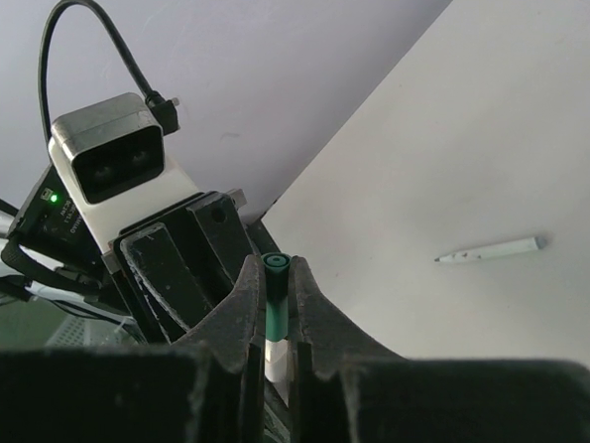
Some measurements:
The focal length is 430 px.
In this picture, how far from the camera is point x=377, y=305? (Unit: millimeters)
roughly 514 mm
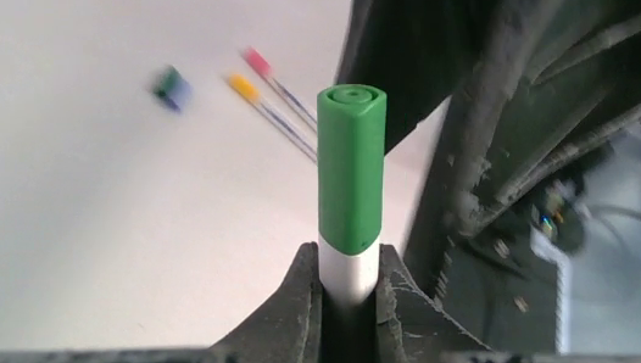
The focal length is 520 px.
In this picture, how far from the camera is point x=92, y=18? (Unit: millimeters)
roughly 479 mm
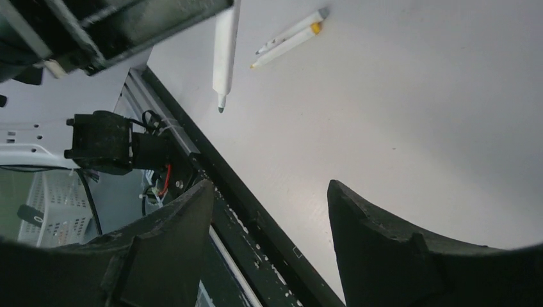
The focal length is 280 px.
In this picture, how far from the camera is point x=104, y=113? (Unit: millimeters)
roughly 409 mm
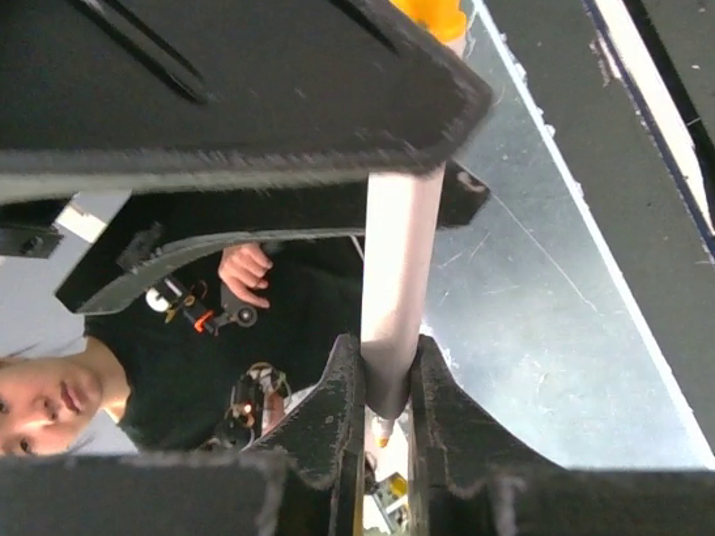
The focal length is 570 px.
In this picture, how far from the camera is point x=527, y=8? (Unit: millimeters)
roughly 256 mm
